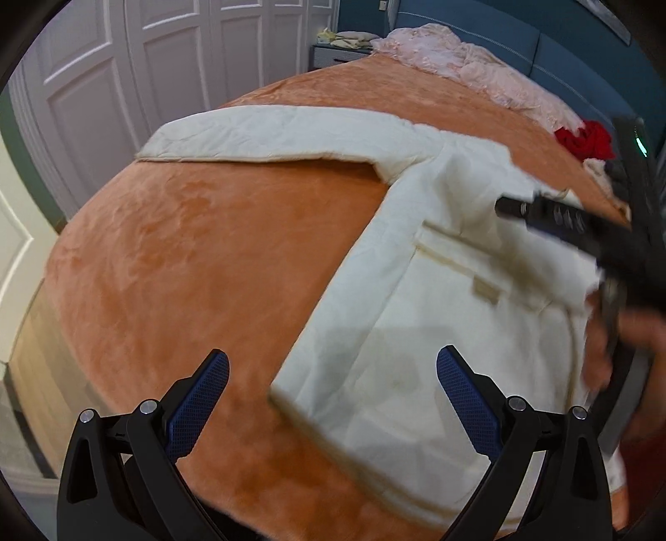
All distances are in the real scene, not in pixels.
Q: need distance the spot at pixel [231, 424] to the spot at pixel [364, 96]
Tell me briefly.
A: 0.640 m or so.
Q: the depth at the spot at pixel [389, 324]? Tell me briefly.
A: About 0.173 m.
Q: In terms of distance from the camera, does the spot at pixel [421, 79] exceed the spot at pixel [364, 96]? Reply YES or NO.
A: YES
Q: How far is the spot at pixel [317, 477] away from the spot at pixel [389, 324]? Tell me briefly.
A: About 0.117 m.
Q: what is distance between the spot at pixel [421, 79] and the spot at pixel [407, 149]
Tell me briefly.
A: Straight line: 0.801 m.
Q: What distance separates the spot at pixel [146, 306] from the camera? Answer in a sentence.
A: It's roughly 0.177 m from the lens.
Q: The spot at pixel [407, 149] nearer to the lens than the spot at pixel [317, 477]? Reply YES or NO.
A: NO
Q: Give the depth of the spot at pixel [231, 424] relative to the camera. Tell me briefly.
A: Somewhere near 0.143 m.
